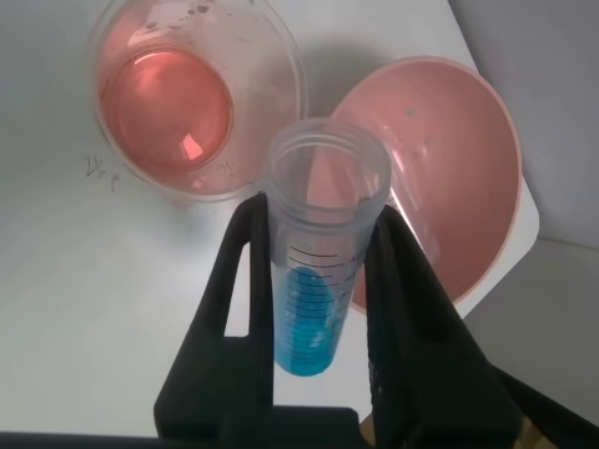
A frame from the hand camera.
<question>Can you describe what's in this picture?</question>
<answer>Black gripper fingers hold a clear tube of blue liquid above a white surface, with a clear container of reddish liquid and a pink bowl nearby.</answer>
<question>Distance between the point at (243, 57) and the tube at (315, 293) please
I need it in inches. Roughly is fine. Reply in plain English.</question>
<answer>About 7 in apart.</answer>
<question>How far into the scene is the tube at (315, 293), counting from the camera (inches)? Roughly is fine. Reply in plain English.</question>
<answer>Estimated at 5 in.</answer>
<question>Estimate how far from the lens the point at (245, 71) is. I need it in inches. Roughly is fine. Reply in plain English.</question>
<answer>10 in from the camera.</answer>
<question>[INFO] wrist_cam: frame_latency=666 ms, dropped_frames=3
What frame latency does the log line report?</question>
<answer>The log line reports a frame latency of 666 ms.</answer>
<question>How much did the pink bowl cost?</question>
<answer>I can't tell the bowl's price from the photo.</answer>
<question>Which is nearer to us in this shot, the point at (558, 31) or the point at (441, 347)? Reply in plain English.</question>
<answer>The nearer one is the point at (441, 347).</answer>
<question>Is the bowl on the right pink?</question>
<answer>Yes, it's pink.</answer>
